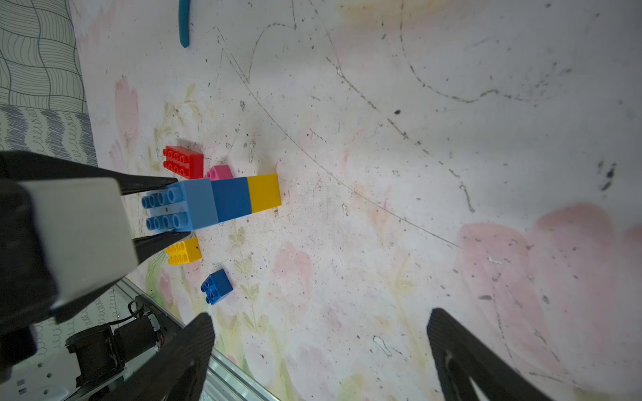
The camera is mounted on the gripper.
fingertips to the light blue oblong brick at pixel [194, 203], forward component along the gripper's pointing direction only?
0.071 m
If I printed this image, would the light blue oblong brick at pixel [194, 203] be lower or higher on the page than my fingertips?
higher
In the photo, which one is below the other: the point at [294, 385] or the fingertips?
the point at [294, 385]
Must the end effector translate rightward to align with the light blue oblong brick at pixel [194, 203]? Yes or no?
no
